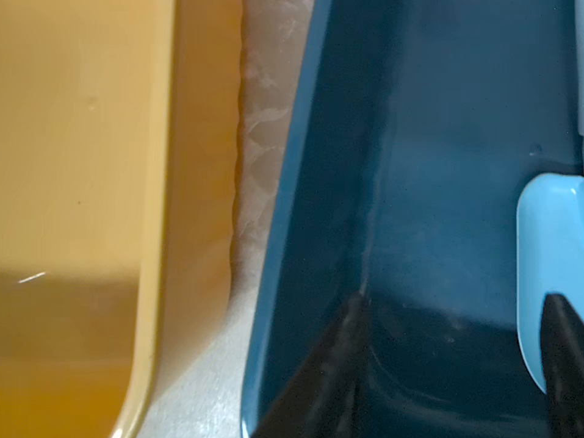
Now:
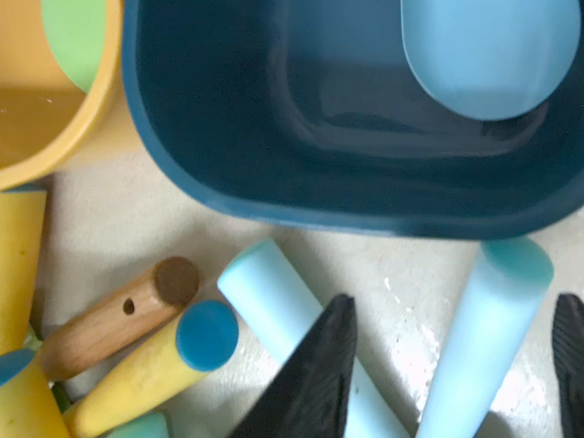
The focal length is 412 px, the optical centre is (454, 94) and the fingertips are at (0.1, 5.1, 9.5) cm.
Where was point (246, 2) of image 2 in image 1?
[344, 245]
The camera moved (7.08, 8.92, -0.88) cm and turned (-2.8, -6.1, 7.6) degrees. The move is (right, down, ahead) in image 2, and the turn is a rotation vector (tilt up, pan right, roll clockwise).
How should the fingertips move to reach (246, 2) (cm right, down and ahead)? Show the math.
Same point in image 1: (344, 245)
Lens distortion: small
Without the rotation = (344, 245) rotated by (2.8, 6.1, -7.6) degrees = (410, 230)
Parallax in y = 230 - 2 = 228 px
Pixels from centre = 230 - 94 = 136 px
Depth = (focal length * move down - pixels from centre * move ahead) / parallax = (412 * 8.92 - 136 * (-0.88)) / 228 = (3675.04 - (-119.68)) / 228 = 3794.72 / 228 = 16.6 cm
Right of the camera: about -8.3 cm
Down from the camera: about -3.5 cm
From the fingertips = (right, down, depth) - fingertips = (-8.3, -3.5, 16.6) - (0.1, 5.1, 9.5) = (-8.4, -8.6, 7.1) cm
Would closing now pinch that exact spot? no
